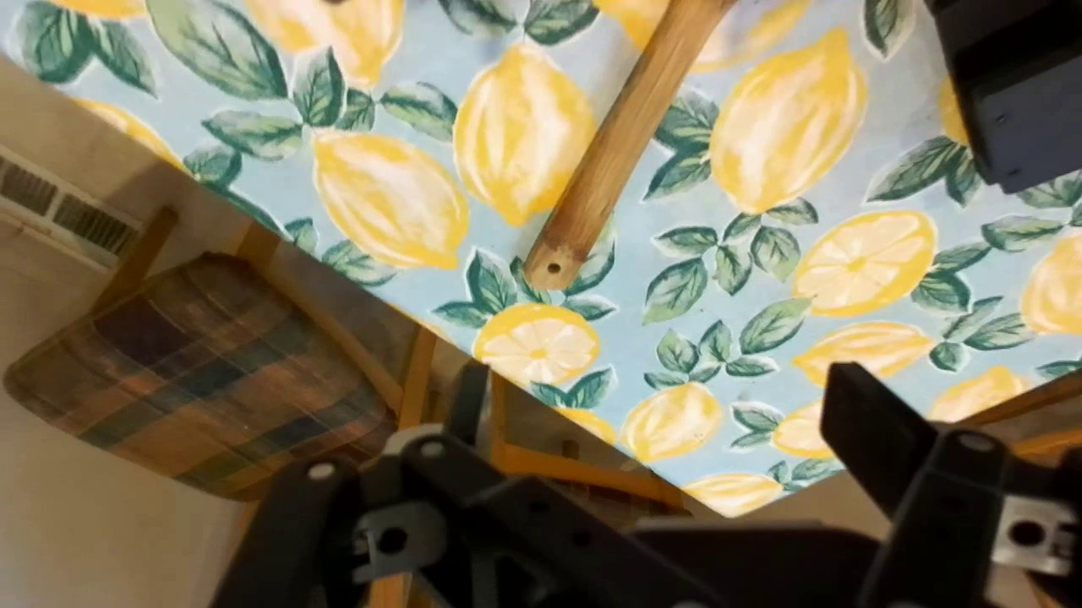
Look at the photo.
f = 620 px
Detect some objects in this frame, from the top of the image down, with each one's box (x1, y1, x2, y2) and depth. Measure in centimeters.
lemon print tablecloth: [0, 0, 1082, 515]; 31.9 cm
wooden handle: [524, 0, 736, 290]; 30.1 cm
black plastic object: [926, 0, 1082, 193]; 24.0 cm
white floor vent: [0, 148, 142, 271]; 119.4 cm
plaid seat cushion: [5, 254, 396, 499]; 84.4 cm

